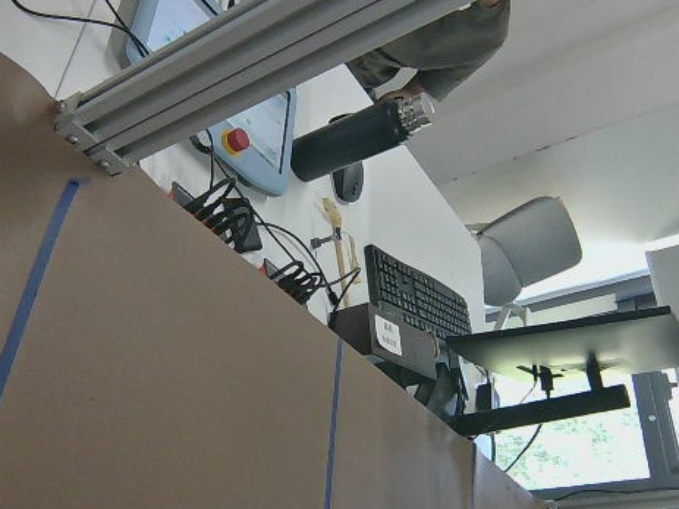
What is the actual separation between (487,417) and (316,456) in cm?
60.2

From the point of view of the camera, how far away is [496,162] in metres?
2.391

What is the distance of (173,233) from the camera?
625mm

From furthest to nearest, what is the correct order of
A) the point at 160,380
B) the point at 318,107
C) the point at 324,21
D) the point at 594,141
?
the point at 594,141, the point at 318,107, the point at 160,380, the point at 324,21

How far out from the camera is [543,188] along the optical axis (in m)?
2.478

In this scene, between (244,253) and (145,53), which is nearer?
(145,53)

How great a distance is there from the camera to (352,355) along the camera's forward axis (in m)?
0.853

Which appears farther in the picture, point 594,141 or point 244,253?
point 594,141

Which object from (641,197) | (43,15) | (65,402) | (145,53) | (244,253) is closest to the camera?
(65,402)

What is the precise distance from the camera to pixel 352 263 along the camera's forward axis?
3.775 ft

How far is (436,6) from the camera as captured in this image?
43.3 cm

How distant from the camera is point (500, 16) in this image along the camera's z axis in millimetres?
1739

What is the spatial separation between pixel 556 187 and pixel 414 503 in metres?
1.808

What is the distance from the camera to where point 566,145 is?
229.3cm

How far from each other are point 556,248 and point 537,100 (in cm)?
51.8

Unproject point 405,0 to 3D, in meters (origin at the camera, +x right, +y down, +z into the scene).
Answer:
(0.040, -0.156, 0.429)

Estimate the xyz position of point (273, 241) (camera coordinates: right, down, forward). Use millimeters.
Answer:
(-93, -18, 960)

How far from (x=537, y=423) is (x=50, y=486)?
3.094 ft

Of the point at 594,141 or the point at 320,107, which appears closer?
the point at 320,107

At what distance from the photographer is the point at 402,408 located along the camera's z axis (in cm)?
93.3

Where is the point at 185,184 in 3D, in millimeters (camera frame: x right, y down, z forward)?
(-186, -85, 824)

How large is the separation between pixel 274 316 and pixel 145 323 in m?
0.189

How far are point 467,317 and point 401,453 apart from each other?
663mm
